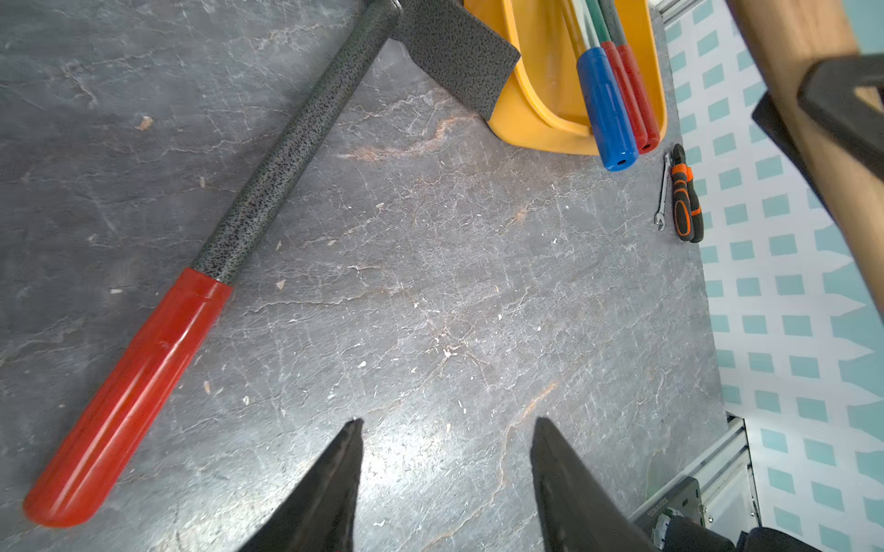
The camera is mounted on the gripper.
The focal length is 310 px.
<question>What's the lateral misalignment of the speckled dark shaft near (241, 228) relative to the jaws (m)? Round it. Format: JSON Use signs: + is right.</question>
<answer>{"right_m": -0.12}</answer>
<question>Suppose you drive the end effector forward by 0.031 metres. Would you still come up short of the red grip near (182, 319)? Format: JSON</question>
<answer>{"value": true}</answer>
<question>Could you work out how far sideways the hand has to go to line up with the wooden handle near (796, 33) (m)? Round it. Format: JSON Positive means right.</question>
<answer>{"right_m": 0.15}</answer>
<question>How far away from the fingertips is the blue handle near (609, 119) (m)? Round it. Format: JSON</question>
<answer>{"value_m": 0.27}</answer>
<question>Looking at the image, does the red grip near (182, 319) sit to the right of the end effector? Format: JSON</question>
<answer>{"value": false}</answer>
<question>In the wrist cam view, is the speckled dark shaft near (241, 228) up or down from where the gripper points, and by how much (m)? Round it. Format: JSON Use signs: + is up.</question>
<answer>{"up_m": 0.03}</answer>
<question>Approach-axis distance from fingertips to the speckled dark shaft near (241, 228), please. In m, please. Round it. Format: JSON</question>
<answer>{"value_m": 0.10}</answer>
